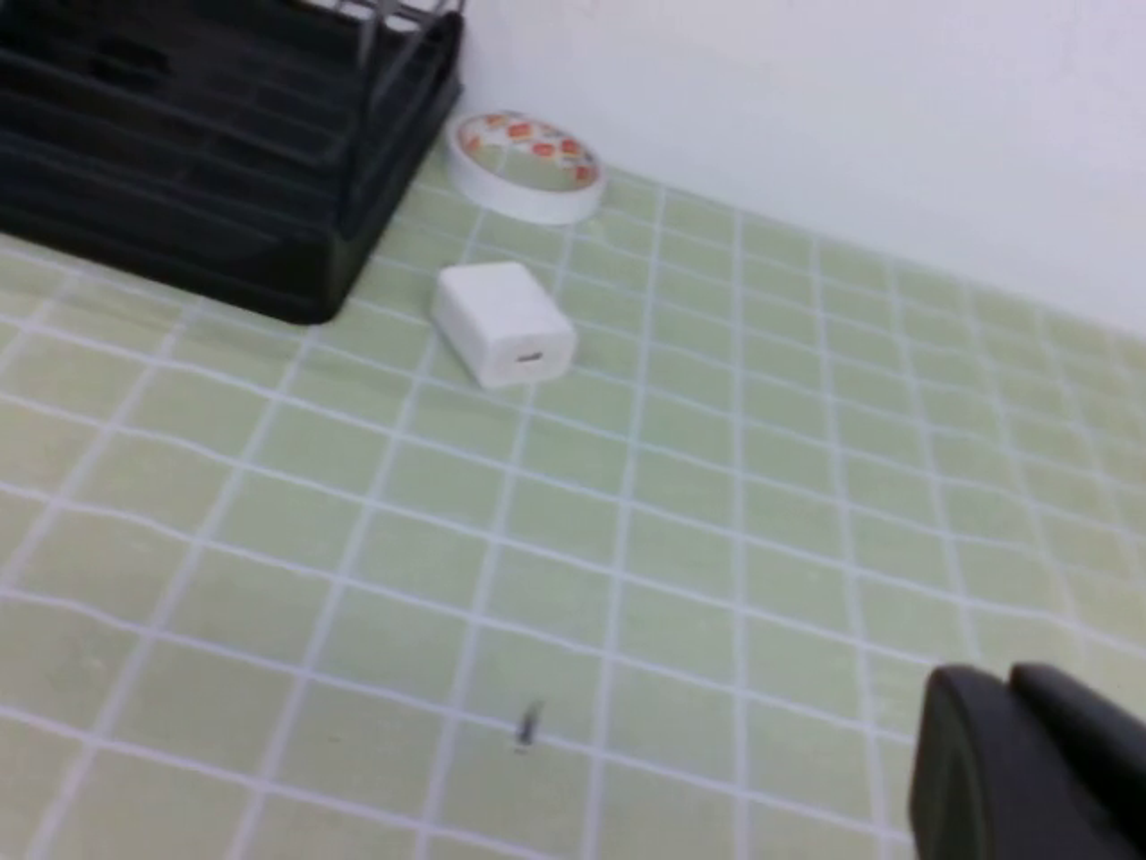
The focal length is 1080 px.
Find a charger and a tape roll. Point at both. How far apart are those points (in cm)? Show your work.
Charger: pixel (504, 323), depth ≈ 48.3 cm
Tape roll: pixel (523, 162), depth ≈ 66.1 cm
Difference across the image ≈ 11.9 cm
Depth difference = 66.1 - 48.3 = 17.8 cm
Total distance = sqrt(difference across the image^2 + depth difference^2) = sqrt(11.9^2 + 17.8^2) = 21.4 cm
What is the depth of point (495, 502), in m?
0.437
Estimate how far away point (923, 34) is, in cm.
64.1
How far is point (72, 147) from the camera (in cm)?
45.9
